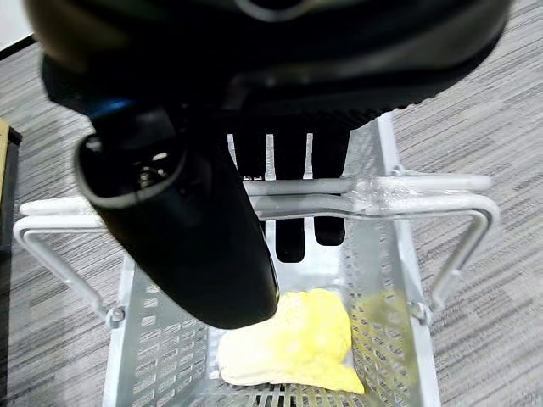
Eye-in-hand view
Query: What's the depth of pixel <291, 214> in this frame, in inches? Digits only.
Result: 3.8
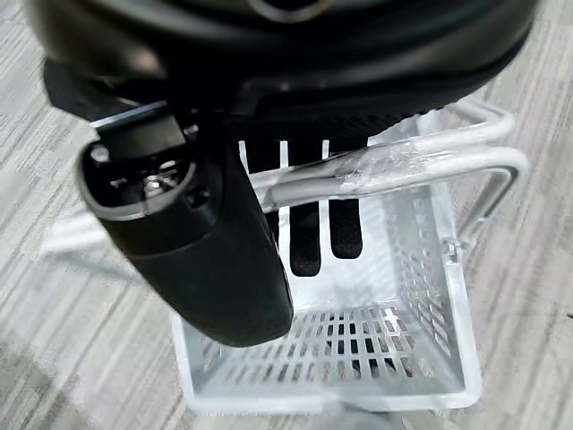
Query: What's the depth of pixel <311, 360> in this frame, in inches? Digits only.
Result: 12.0
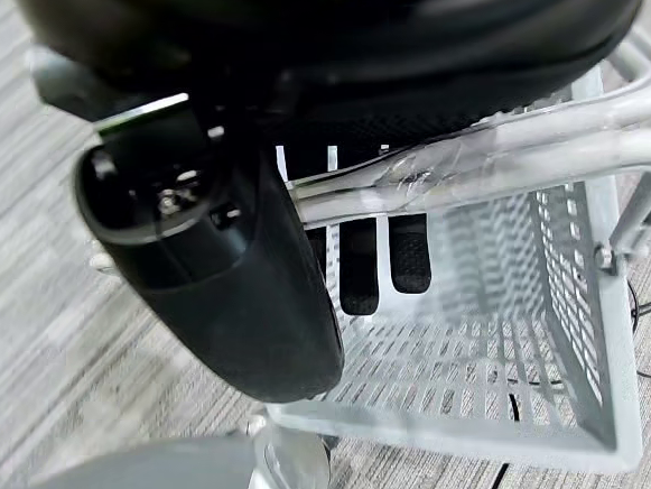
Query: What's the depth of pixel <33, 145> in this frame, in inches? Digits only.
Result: 32.0
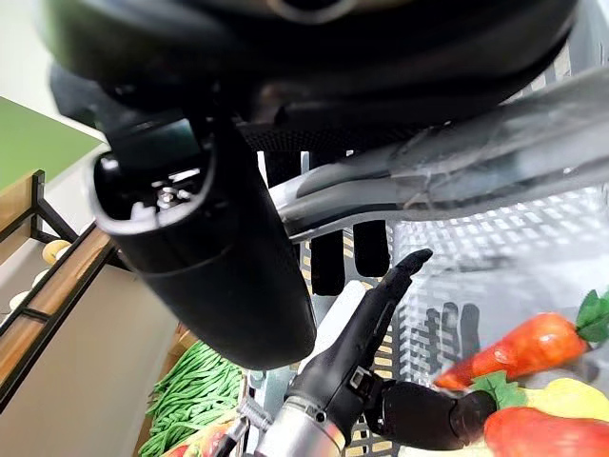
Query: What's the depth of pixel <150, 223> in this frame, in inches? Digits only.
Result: 2.2
